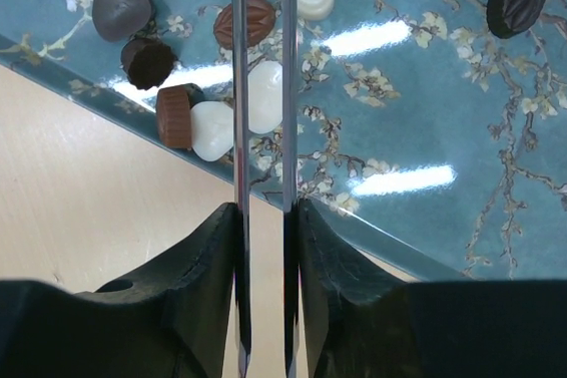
Question: From the middle of the image, which direction, left or right, should a sideways sweep go so that it reaches the border having never met the tray at pixel 450,136?
Answer: Left

Question: To tow the tray at pixel 450,136 closer to the centre of the photo, which side of it should the rope be tied to, right or left?
Answer: Left

